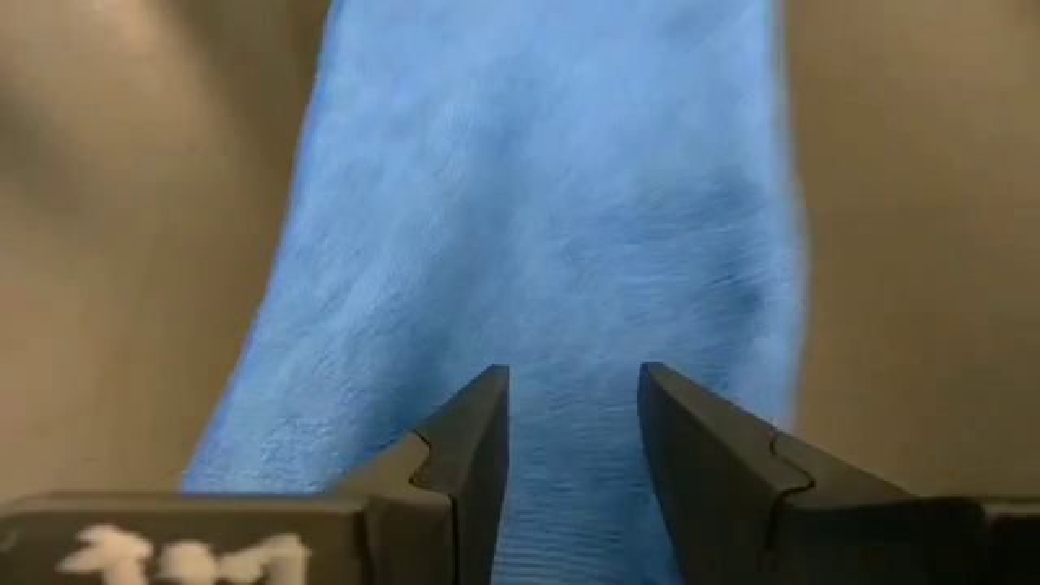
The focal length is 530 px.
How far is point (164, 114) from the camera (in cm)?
17.3
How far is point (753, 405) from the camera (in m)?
0.12
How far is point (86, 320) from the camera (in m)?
0.14
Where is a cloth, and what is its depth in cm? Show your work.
Pixel: (553, 179)
Opposite edges: (267, 292), (803, 292)
Size in the image = 803 - 267 = 536 px
True size: about 13.7 cm
Depth = focal length * true size / size in the image = 530 * 13.7 / 536 = 13.5 cm
